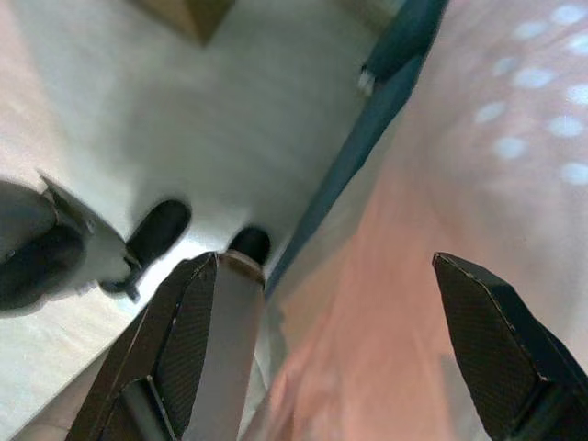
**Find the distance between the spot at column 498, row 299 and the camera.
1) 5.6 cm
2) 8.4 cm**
2) 8.4 cm

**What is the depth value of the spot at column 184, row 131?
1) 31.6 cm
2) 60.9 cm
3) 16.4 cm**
2) 60.9 cm

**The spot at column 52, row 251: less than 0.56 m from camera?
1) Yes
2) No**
1) Yes

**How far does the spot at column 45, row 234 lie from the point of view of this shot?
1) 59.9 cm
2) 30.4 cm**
2) 30.4 cm

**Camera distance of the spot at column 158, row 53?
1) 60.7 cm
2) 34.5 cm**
1) 60.7 cm

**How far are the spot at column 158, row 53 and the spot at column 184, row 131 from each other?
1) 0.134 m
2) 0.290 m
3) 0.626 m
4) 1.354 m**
1) 0.134 m

